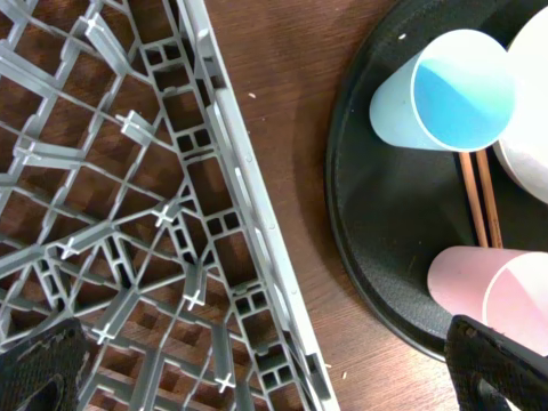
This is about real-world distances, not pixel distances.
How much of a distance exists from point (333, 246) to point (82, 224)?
0.203 metres

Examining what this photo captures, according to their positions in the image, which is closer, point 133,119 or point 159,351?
point 133,119

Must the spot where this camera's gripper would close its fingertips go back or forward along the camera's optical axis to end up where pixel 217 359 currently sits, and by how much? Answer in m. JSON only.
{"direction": "forward", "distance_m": 0.142}

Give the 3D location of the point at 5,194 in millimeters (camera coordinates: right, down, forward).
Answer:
(-194, -8, 262)

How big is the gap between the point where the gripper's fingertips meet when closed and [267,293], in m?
0.203

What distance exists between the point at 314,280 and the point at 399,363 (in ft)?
0.380

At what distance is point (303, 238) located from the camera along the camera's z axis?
1.039 feet

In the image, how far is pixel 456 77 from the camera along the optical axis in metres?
0.263

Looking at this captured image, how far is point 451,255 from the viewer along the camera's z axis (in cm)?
31.4

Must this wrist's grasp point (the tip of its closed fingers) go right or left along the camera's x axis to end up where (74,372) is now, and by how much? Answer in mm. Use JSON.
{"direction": "left", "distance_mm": 46}

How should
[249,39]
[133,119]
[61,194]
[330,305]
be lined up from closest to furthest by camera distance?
[133,119] → [61,194] → [249,39] → [330,305]

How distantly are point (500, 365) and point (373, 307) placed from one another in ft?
0.809

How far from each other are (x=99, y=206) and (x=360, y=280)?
0.218 meters

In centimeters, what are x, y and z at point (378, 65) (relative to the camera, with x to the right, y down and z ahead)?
(8.8, -11.8, 31.4)

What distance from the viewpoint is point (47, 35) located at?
269 mm

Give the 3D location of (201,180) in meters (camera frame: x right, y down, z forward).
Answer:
(-0.058, -0.019, 0.294)

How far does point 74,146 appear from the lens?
27.9 cm

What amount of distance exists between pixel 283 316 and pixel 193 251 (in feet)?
0.281

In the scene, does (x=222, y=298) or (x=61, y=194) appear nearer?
(x=61, y=194)

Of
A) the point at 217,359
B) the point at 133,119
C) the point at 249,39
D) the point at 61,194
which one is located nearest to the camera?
the point at 133,119

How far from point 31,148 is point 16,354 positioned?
153 millimetres

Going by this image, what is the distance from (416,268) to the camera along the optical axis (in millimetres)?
334

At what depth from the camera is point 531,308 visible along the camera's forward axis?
0.270 metres

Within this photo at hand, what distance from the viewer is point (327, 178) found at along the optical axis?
0.305 m

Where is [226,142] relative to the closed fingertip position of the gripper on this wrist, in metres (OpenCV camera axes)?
(-0.027, -0.072, 0.129)

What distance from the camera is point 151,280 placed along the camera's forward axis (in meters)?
0.289

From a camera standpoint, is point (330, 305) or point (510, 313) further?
point (330, 305)
